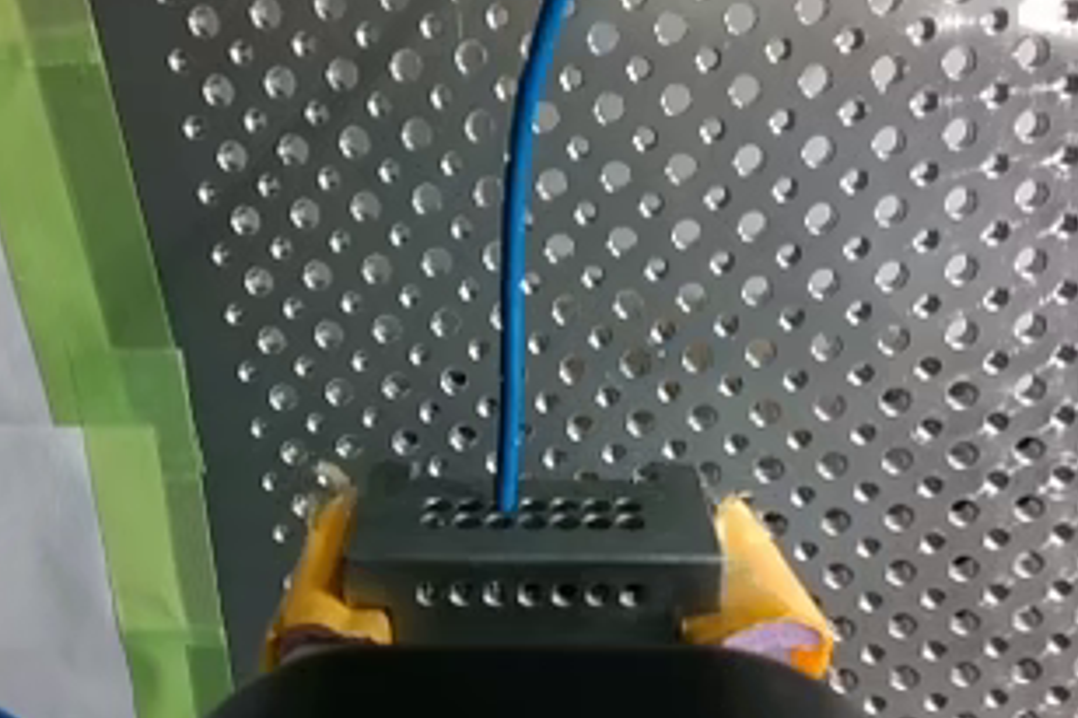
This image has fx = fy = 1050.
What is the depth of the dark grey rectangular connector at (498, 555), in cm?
11.3
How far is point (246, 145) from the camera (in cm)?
33.3
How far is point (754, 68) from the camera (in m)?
0.310
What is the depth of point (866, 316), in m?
0.330
